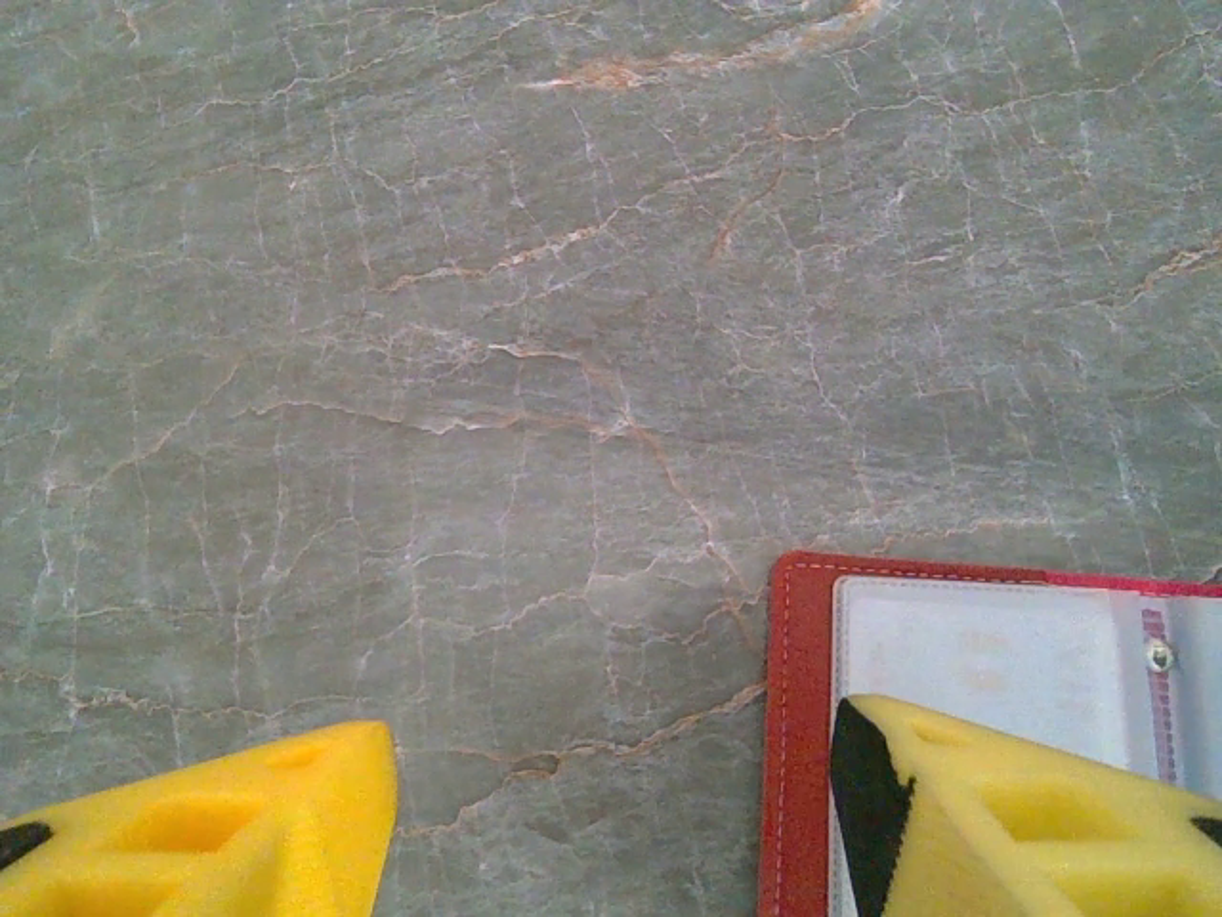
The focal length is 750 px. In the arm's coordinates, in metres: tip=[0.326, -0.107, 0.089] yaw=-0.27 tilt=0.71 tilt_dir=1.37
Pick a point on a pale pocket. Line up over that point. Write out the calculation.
Pale pocket: pixel (974, 650)
Spot straight below the gripper: (636, 701)
Error right in the image ~ 0.075 m
Error up in the image ~ 0.010 m
Image right, in the arm's axes = (cos(yaw), sin(yaw)) = (cos(-0.27), sin(-0.27)) = (0.964, -0.267)
Image up, in the arm's axes = (-sin(yaw), cos(yaw)) = (0.267, 0.964)
Move = error right * image right + error up * image up = 0.075 * (0.964, -0.267) + 0.010 * (0.267, 0.964) = (0.075, -0.010) m
Goal = tip + move = (0.326, -0.107) + (0.075, -0.010) = (0.401, -0.117) m
Distance to move = sqrt(0.075**2 + (-0.010)**2) = 0.076 m
Lined up before the move (within 0.02 m)? 0.076 >= 0.02, so no
